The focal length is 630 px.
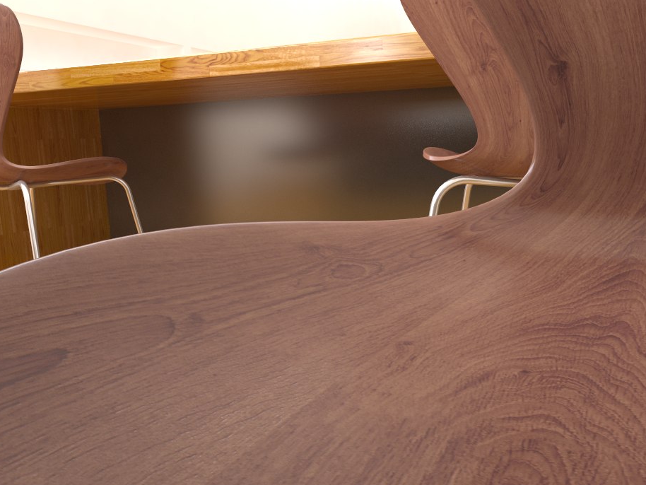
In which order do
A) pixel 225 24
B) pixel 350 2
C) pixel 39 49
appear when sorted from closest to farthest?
pixel 39 49
pixel 225 24
pixel 350 2

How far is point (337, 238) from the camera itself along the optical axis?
24 centimetres

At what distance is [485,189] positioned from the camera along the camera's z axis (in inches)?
71.9

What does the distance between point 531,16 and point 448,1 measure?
0.60 metres

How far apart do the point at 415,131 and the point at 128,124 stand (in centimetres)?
105

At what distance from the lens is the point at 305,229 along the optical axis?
0.79 ft

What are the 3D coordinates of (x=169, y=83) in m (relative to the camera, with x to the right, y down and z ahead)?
(-0.34, -0.35, 1.39)

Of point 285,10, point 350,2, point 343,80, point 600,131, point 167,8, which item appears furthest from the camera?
point 350,2

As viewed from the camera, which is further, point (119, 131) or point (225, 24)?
point (225, 24)

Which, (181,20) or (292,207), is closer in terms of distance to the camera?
(292,207)

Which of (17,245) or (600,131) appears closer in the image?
(600,131)

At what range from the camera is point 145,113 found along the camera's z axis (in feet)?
7.29

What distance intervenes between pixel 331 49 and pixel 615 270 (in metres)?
1.02

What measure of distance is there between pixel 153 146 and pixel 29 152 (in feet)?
1.32

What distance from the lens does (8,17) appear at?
113cm

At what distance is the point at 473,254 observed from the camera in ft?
0.80

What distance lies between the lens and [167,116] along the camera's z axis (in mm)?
2189

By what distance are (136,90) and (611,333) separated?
1497 mm

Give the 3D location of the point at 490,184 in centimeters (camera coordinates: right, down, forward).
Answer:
(24, -8, 89)

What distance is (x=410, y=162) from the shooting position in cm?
189

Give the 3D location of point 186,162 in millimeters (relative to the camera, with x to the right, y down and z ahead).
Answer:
(-478, -278, 2193)

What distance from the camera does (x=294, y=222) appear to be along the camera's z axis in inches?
9.6

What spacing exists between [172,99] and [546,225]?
5.89 ft
